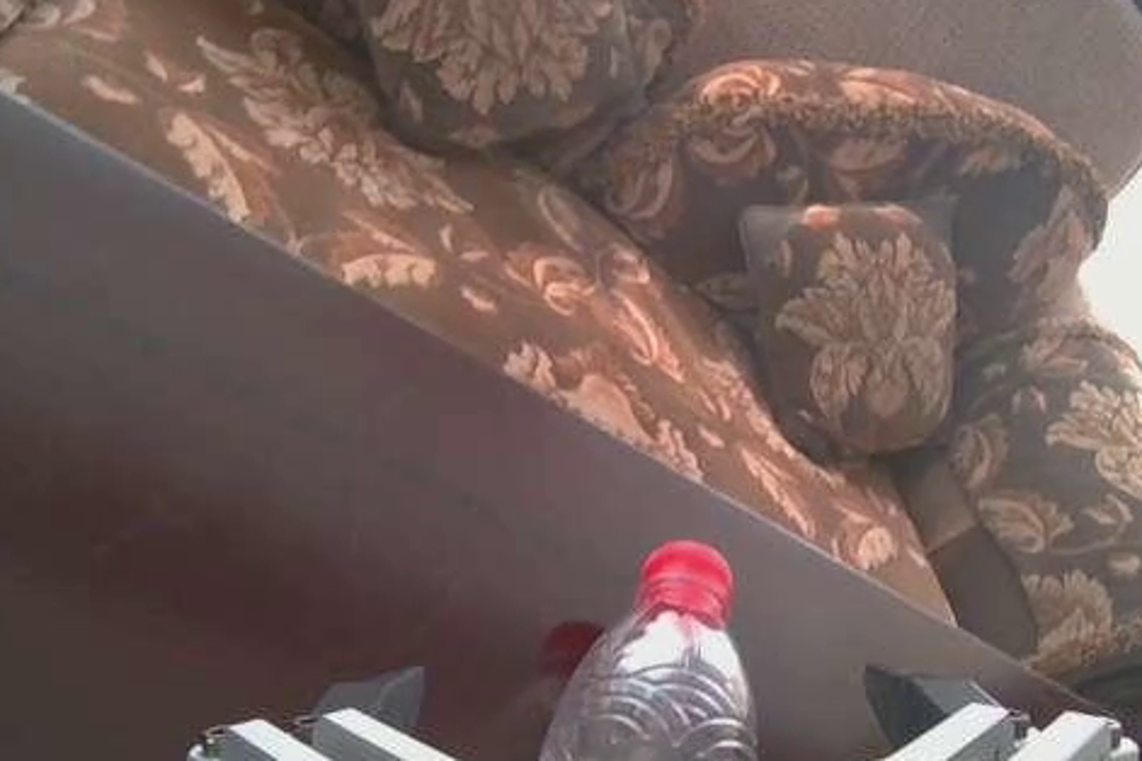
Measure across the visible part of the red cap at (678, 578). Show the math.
Physical size: about 3.2 cm
Opposite edges: (642, 570), (732, 591)
Size in the image = sqrt((732 - 642)^2 + (591 - 570)^2) = 92 px
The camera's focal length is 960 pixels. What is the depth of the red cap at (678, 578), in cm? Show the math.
Distance = focal length * physical size / size in the image = 960 * 3.2 / 92 = 33.4 cm
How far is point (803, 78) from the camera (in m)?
1.360
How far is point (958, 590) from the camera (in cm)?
138.4
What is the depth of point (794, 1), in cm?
144.4
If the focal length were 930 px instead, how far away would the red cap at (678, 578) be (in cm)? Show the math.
Distance = focal length * physical size / size in the image = 930 * 3.2 / 92 = 32.3 cm
